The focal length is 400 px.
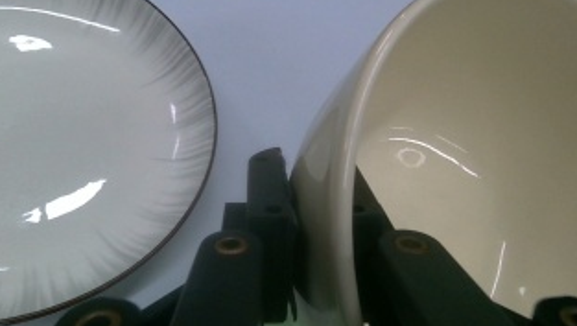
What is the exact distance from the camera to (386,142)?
0.443ft

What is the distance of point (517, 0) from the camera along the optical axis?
0.310 feet

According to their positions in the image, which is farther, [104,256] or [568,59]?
[104,256]

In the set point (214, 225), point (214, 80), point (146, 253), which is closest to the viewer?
point (146, 253)

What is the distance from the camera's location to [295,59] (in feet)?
0.935

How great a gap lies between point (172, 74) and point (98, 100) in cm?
4.0

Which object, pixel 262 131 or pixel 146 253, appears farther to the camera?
pixel 262 131

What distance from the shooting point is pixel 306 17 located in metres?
0.310

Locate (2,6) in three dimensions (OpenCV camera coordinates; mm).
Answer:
(-144, -79, 189)

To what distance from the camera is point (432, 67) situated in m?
0.112

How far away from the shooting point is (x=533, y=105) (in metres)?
0.119

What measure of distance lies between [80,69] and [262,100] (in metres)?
0.108

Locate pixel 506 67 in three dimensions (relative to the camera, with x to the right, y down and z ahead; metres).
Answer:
(0.059, -0.026, 0.112)

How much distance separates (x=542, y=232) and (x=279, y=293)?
91 millimetres

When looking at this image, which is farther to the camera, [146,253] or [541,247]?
[146,253]

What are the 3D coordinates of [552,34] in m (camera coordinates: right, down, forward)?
(0.064, -0.032, 0.101)

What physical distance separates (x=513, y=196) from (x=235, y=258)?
10.4 centimetres

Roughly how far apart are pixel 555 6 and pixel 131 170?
0.172 metres

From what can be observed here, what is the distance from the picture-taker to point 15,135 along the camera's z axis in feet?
0.575

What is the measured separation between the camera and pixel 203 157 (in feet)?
0.615

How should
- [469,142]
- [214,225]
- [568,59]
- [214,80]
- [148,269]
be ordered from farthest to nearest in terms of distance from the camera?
[214,80], [214,225], [148,269], [469,142], [568,59]

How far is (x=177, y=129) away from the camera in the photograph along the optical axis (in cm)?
20.2

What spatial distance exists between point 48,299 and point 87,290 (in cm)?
1.3
